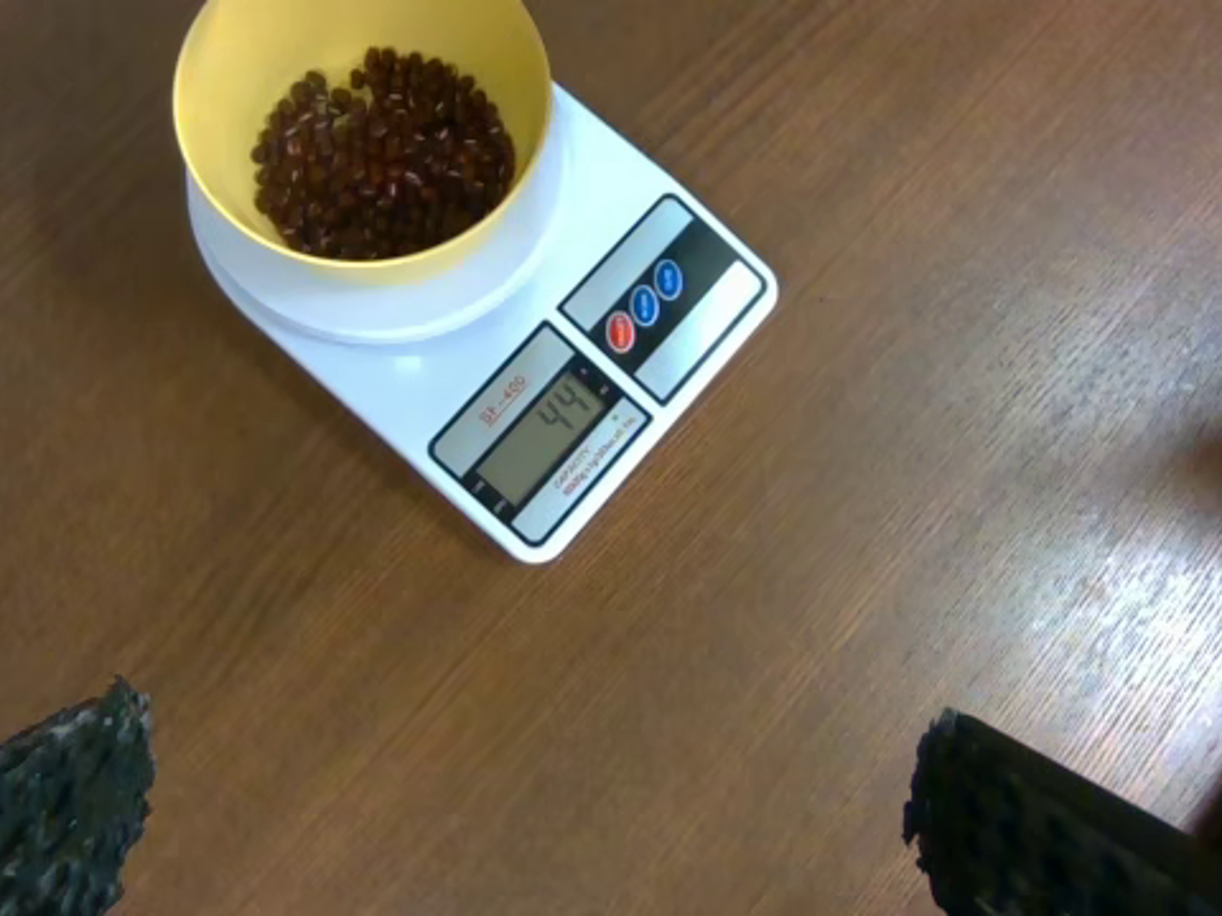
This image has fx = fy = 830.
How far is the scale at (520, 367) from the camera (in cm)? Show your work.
Actual size ≈ 15.1 cm
Opposite edges: (344, 402), (599, 121)
Apparent size = √((599 − 344)² + (402 − 121)²) = 379 px
Distance = focal length × actual size ÷ apparent size = 830 × 15.1 ÷ 379 = 33.1 cm
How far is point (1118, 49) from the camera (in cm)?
37.7
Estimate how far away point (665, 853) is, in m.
0.300
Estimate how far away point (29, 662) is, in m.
0.302
